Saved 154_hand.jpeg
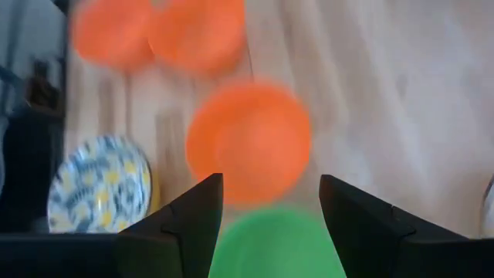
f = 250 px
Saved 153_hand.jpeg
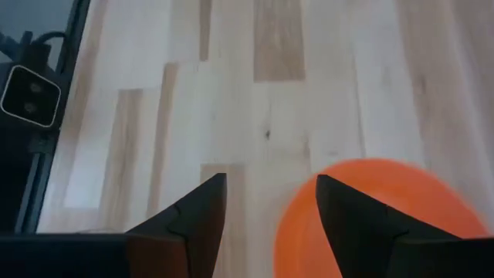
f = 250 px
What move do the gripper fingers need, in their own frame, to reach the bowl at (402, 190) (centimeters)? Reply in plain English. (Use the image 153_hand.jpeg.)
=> 9.4 centimetres to the right, 3.5 centimetres down and 5.2 centimetres forward to reach the bowl at (402, 190).
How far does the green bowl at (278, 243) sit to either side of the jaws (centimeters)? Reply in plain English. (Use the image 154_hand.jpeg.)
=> Roughly 1.8 centimetres to the right for the green bowl at (278, 243).
